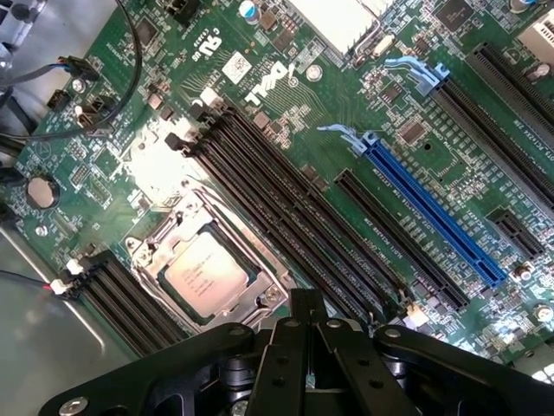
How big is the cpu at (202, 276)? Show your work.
Physical span ~ 3.9 cm
Endpoints: (180, 253), (226, 302)
Span in pixels = sqrt((226 - 180)**2 + (302 - 253)**2) = 67 px
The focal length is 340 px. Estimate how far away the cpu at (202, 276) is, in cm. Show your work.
Distance = focal length * physical span / span in pixels = 340 * 3.9 / 67 = 19.8 cm
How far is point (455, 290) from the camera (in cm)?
16.5
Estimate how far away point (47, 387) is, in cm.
18.7
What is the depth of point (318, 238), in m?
0.183
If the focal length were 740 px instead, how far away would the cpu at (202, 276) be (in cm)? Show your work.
Distance = focal length * physical span / span in pixels = 740 * 3.9 / 67 = 43.1 cm
